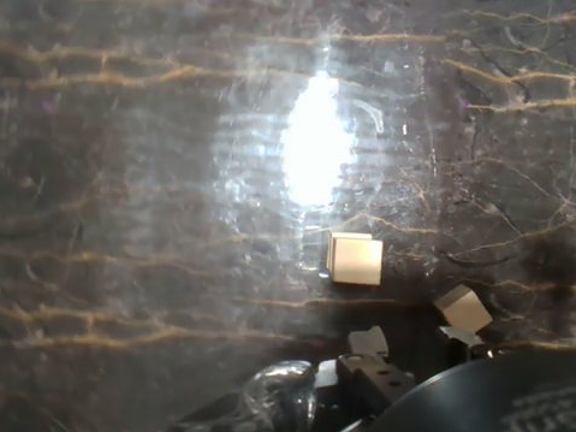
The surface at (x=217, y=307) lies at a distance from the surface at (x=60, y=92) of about 15 cm.
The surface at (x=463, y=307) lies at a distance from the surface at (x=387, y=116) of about 11 cm.
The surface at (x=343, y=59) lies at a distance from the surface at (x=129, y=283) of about 17 cm.
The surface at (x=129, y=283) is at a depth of 31 cm.
